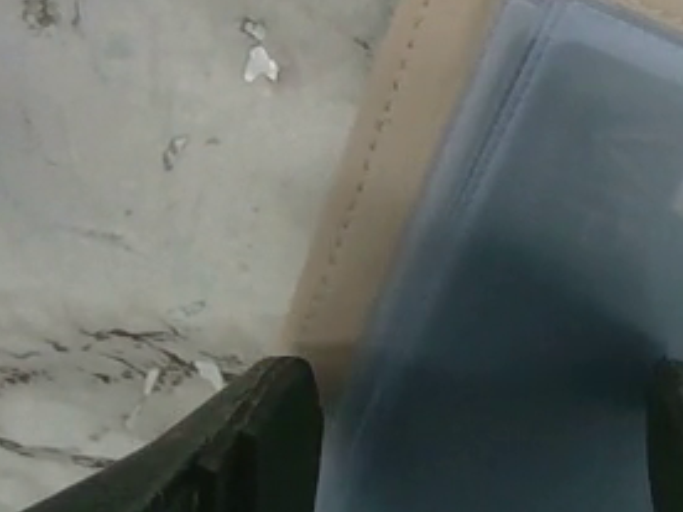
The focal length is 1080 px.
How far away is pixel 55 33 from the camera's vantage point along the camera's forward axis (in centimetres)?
15.4

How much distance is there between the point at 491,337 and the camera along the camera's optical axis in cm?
15.6

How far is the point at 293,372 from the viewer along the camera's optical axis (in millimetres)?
139

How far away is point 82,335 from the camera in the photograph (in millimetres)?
171

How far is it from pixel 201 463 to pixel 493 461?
7.0cm

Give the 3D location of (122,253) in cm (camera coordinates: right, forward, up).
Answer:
(-3.1, 16.4, 0.0)

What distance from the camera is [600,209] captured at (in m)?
0.145

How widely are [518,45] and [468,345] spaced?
0.045 m

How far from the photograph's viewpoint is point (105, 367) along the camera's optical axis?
0.173 metres

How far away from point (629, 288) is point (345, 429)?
4.9 cm

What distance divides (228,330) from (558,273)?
5.0 cm

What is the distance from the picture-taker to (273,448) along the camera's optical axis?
4.87 inches

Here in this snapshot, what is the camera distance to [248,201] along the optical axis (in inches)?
6.18

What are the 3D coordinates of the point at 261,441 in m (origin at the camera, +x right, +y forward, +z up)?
(-0.008, 0.117, -0.020)

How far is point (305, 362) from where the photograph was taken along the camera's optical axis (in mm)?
151

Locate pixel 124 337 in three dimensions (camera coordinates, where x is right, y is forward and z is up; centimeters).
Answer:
(-3.2, 17.0, -1.2)
